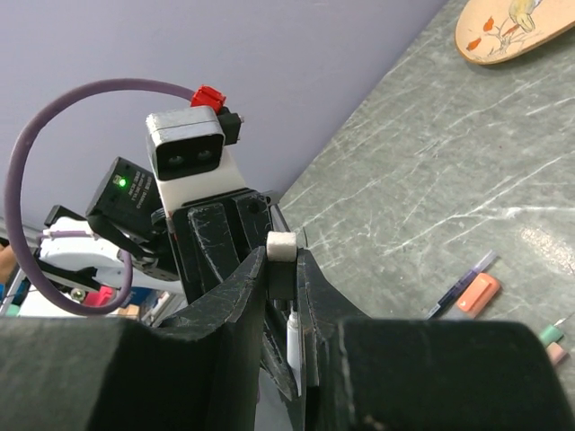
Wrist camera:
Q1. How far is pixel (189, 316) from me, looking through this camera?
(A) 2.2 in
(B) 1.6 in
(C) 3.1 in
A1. (C) 3.1 in

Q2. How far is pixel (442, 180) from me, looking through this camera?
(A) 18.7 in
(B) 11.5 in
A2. (A) 18.7 in

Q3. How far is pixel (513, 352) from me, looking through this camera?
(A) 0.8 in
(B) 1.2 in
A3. (B) 1.2 in

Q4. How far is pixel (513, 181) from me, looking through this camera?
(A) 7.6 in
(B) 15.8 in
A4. (B) 15.8 in

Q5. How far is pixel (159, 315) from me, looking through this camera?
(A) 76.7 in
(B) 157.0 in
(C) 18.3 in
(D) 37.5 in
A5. (D) 37.5 in

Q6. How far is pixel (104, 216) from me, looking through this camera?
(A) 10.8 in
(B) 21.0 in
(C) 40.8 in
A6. (A) 10.8 in

